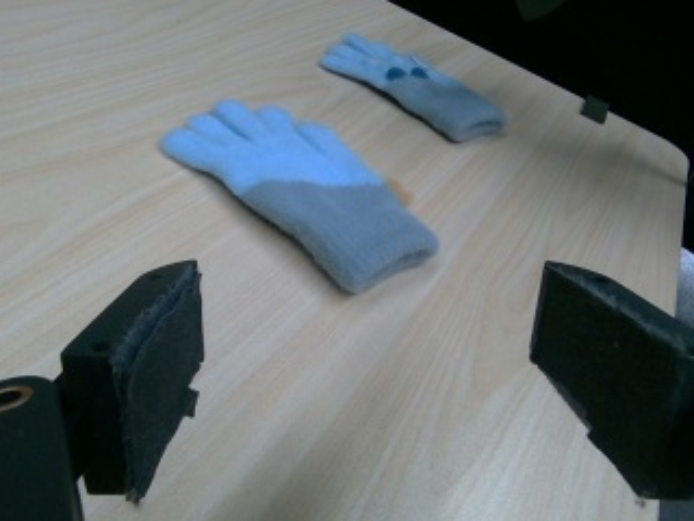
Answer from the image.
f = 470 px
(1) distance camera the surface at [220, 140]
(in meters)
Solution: 0.226
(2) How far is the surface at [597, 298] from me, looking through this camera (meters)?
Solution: 0.082
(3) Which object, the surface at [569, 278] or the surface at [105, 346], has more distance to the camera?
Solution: surface at [569, 278]
